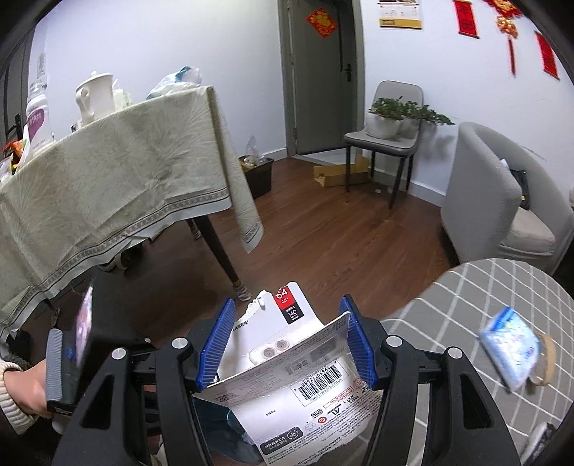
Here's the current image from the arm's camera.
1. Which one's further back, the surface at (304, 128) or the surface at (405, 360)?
surface at (304, 128)
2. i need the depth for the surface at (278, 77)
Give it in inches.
67.0
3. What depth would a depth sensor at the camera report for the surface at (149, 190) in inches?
15.1
